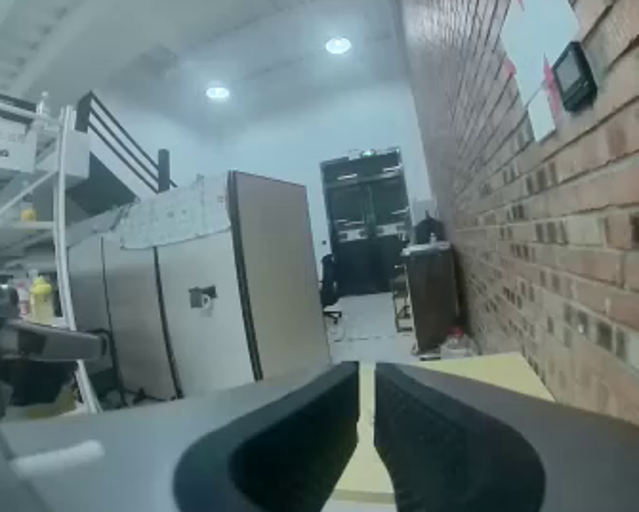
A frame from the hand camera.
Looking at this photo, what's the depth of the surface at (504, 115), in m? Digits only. 0.658
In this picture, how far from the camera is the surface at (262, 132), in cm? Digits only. 647.6
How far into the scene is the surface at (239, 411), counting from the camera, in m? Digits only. 0.070
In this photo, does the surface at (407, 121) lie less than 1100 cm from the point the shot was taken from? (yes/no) yes
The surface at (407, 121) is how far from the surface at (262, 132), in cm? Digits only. 339.7
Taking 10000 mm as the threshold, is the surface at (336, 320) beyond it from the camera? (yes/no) no
